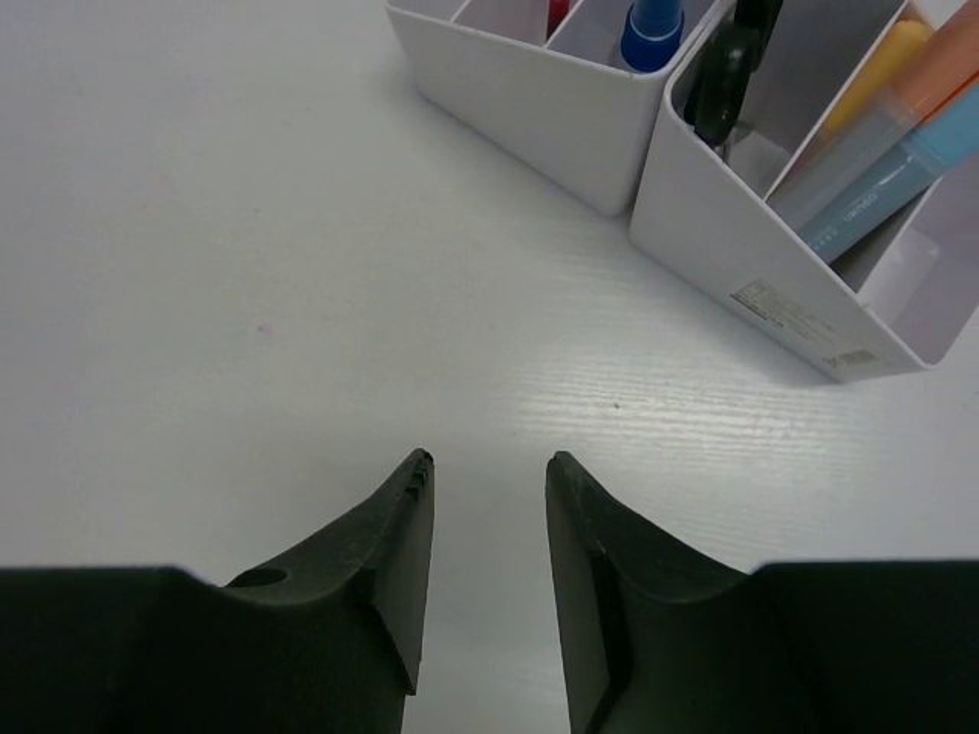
Q: Counting pixel columns from the left edge, does the blue marker at [936, 146] come after the middle column?
A: yes
Q: If only the left half of the picture were kept, would the yellow marker at [906, 38] be cropped out?
A: yes
